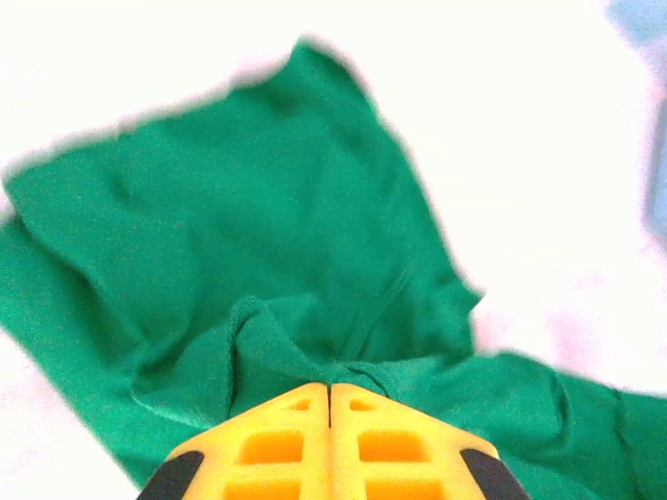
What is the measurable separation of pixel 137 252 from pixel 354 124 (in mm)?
163

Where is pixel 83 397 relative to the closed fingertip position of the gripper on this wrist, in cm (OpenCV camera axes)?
(-11.5, 3.4, 9.8)

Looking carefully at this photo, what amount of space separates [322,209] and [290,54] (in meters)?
0.10

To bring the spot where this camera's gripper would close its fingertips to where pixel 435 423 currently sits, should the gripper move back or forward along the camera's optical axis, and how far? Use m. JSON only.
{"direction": "back", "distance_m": 0.021}

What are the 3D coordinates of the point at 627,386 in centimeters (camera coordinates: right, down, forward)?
(33.3, 15.0, 44.8)

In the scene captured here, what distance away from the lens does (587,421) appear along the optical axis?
0.27 meters

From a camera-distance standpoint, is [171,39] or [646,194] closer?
[171,39]

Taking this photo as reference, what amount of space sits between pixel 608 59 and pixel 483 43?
224 millimetres

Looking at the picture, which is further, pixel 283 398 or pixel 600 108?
pixel 600 108

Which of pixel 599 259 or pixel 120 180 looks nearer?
pixel 120 180

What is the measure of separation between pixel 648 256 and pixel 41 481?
614 millimetres

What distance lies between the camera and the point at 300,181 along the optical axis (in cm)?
26.1

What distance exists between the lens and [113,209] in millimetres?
205

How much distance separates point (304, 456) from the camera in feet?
0.21

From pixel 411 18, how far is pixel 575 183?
0.806ft

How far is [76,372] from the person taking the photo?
190 millimetres

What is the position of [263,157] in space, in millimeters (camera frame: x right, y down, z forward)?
(-39, -57, 251)

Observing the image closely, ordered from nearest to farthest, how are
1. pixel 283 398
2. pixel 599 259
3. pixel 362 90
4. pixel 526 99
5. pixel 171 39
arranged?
pixel 283 398, pixel 171 39, pixel 362 90, pixel 526 99, pixel 599 259

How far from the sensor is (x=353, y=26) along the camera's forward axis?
291 mm

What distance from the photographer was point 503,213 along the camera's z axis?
0.36m

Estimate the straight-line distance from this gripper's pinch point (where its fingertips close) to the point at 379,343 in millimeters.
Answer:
192

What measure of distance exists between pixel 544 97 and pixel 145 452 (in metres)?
0.45

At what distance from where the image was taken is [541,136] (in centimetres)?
39.7

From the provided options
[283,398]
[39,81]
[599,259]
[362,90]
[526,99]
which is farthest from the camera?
[599,259]

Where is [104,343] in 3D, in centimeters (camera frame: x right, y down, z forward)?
(-10.9, 4.5, 19.9)

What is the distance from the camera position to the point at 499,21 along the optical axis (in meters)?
0.38

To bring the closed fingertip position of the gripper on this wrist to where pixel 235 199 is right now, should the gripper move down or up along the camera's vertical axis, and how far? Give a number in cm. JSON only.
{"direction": "up", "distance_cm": 6.5}
